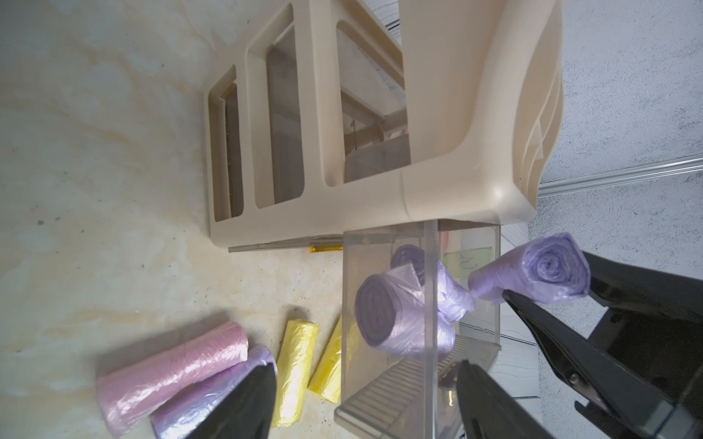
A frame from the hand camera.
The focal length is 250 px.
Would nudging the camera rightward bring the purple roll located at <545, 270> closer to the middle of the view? Yes.
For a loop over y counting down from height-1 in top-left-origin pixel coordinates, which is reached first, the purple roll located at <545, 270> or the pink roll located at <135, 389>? The pink roll.
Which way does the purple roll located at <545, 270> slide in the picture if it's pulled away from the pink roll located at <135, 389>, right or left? Right.
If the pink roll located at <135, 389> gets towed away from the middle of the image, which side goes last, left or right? Right.
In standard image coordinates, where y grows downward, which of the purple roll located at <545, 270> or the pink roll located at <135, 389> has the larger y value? The pink roll.
